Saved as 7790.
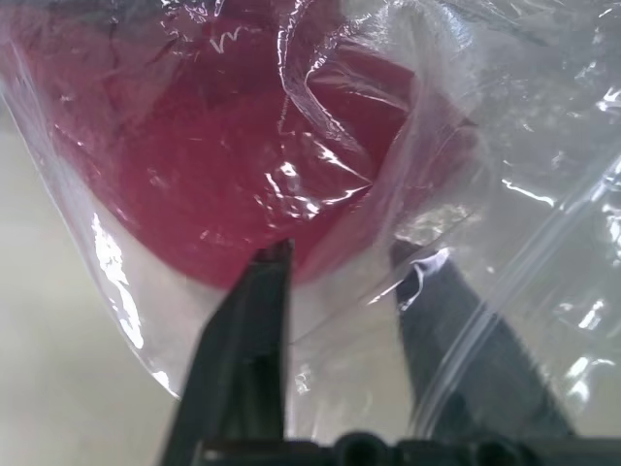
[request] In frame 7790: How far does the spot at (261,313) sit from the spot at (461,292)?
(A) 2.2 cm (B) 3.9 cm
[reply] B
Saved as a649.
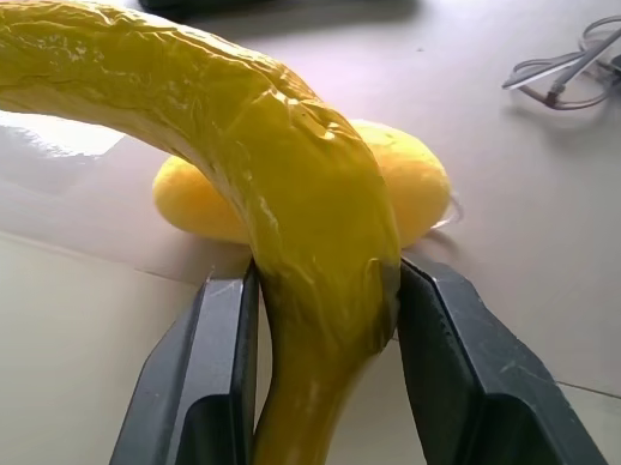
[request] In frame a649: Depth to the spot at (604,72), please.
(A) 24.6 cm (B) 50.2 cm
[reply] A
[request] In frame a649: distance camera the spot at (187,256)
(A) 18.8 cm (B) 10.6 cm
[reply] A
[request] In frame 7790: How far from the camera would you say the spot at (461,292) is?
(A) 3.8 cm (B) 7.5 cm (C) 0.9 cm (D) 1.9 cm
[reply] B
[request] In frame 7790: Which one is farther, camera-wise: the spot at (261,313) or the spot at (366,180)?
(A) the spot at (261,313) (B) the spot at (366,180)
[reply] B
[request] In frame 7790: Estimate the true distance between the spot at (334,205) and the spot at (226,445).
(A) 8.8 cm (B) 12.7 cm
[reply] A
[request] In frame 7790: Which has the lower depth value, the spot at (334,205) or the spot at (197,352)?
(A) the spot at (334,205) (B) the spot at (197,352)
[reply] B
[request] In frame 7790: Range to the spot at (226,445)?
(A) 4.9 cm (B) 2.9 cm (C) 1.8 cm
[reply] A
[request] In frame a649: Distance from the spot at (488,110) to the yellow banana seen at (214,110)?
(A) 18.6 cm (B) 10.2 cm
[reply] A
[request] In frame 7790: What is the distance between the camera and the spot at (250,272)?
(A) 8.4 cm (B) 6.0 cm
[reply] A
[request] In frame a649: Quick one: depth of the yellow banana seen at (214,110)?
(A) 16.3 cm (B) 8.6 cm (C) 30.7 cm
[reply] B
